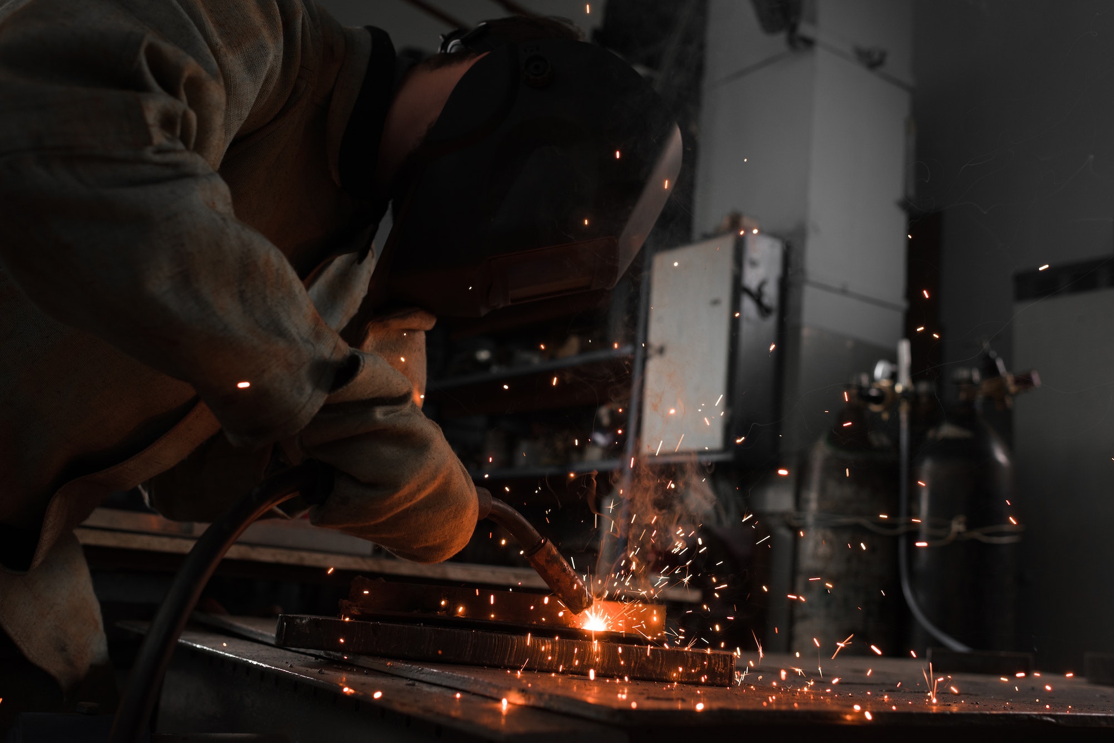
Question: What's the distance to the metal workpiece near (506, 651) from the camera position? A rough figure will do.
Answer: Looks like 1.2 m.

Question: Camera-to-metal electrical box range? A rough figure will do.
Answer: It's 2.9 m away.

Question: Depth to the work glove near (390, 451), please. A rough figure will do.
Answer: 1.2 m.

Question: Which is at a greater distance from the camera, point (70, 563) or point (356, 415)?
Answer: Point (70, 563) sits farther back.

